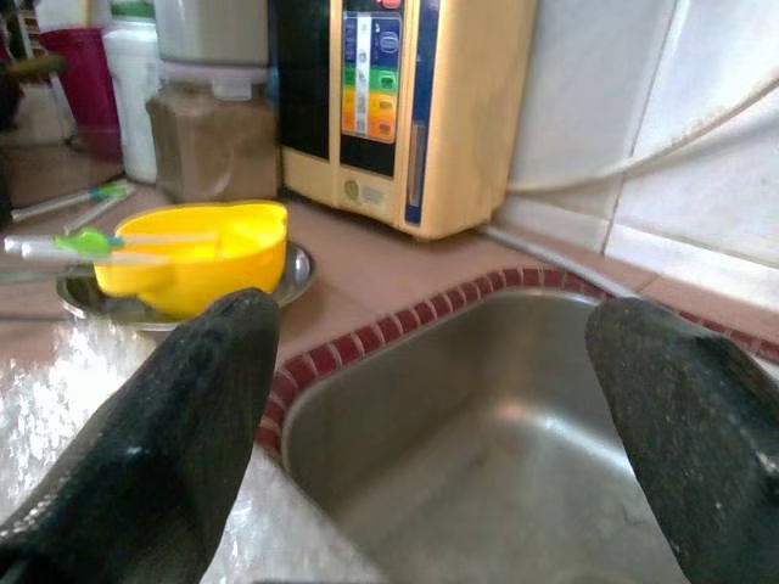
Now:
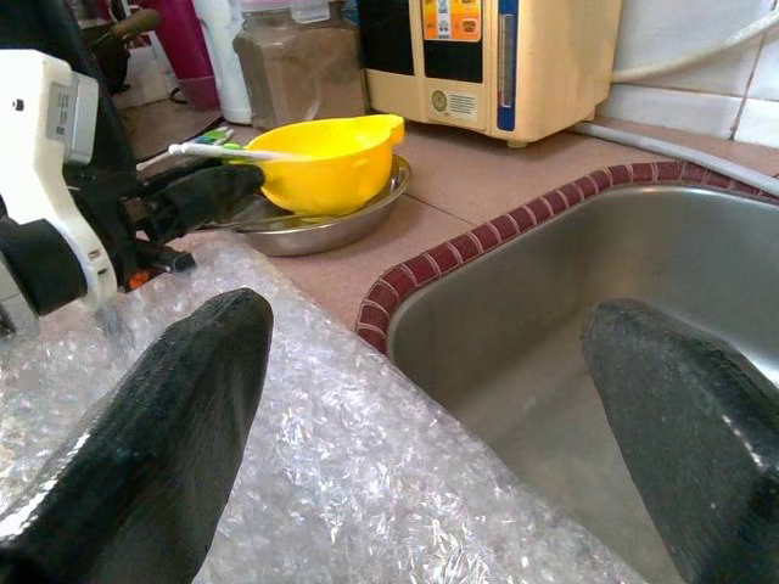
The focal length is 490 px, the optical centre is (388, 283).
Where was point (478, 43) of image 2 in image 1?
[392, 145]
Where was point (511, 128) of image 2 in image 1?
[417, 224]
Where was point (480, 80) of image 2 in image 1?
[391, 177]
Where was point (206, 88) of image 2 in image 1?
[109, 140]
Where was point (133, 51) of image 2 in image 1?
[29, 91]
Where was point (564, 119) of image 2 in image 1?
[465, 221]
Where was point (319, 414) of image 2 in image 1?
hidden
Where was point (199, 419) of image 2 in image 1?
on the gripper
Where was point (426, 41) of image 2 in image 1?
[343, 135]
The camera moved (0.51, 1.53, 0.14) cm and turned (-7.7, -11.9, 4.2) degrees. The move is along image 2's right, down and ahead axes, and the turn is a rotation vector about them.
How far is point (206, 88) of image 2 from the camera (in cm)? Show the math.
In image 1: (109, 140)
Lens distortion: small
Corrected for the turn = (109, 140) rotated by (7.7, 11.9, -4.2) degrees = (211, 99)
Disparity in y = 99 - 88 = 11 px
Pixels from centre = 99 - 283 = -184 px
Depth = (focal length × move down - pixels from centre × move ahead) / disparity = (490 × 1.53 - (-184) × 0.14) / 11 = (749.7 - (-25.76)) / 11 = 775.46 / 11 = 70.5 cm
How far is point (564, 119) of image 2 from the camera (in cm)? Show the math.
In image 1: (465, 221)
Lens distortion: small
Corrected for the turn = (465, 221) rotated by (7.7, 11.9, -4.2) degrees = (571, 137)
Disparity in y = 137 - 119 = 18 px
Pixels from centre = 137 - 283 = -146 px
Depth = (focal length × move down - pixels from centre × move ahead) / disparity = (490 × 1.53 - (-146) × 0.14) / 18 = (749.7 - (-20.44)) / 18 = 770.14 / 18 = 42.8 cm
